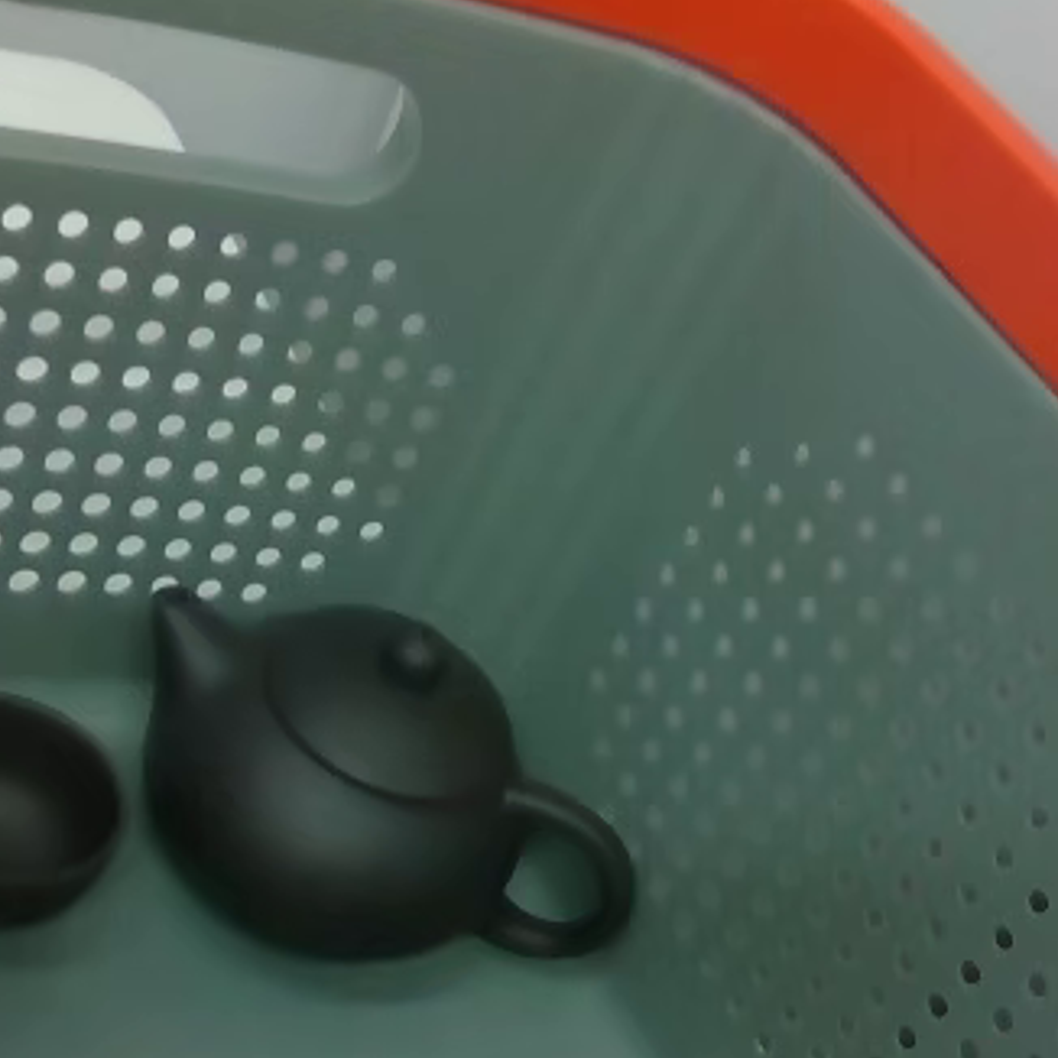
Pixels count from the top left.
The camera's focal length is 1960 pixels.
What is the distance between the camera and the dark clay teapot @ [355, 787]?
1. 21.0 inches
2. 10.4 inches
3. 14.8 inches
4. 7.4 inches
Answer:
3
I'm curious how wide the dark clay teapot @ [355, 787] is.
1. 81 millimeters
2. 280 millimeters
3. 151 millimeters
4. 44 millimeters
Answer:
1
